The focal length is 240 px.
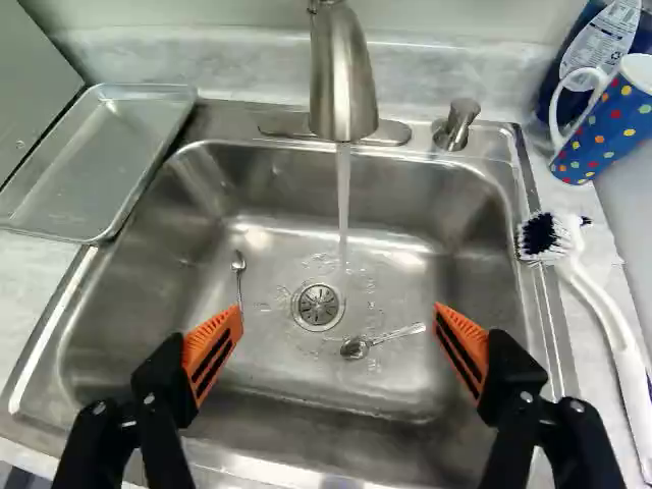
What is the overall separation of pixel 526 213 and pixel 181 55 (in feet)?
1.998

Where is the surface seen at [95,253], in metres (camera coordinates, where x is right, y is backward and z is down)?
(-0.334, -0.334, -0.003)

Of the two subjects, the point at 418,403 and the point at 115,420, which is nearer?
the point at 115,420

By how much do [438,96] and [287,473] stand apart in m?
0.562

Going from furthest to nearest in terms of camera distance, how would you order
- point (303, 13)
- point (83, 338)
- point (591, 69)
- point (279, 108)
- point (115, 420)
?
1. point (279, 108)
2. point (303, 13)
3. point (83, 338)
4. point (591, 69)
5. point (115, 420)

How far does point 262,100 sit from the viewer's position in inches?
17.64

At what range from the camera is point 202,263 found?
499mm

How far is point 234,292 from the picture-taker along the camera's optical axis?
51.7cm

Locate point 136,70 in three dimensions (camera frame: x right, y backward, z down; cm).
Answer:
(-37.1, -44.2, -34.5)

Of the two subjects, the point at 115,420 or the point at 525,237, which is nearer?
the point at 115,420

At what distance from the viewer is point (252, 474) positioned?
0.234m

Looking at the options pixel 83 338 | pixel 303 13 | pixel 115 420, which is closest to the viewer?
pixel 115 420

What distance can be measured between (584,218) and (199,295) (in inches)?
25.53

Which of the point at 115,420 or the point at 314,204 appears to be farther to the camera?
the point at 314,204

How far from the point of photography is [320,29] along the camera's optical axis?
6.76 inches

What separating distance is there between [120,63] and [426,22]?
0.537m

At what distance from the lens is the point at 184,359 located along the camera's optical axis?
122 mm

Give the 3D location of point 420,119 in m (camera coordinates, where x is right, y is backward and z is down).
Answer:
(0.148, -0.419, -0.234)

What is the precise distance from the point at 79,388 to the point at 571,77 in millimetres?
712

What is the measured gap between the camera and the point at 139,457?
0.237 metres

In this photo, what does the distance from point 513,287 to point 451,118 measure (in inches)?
10.13

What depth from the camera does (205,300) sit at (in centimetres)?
49.9

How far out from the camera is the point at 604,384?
24.8 cm
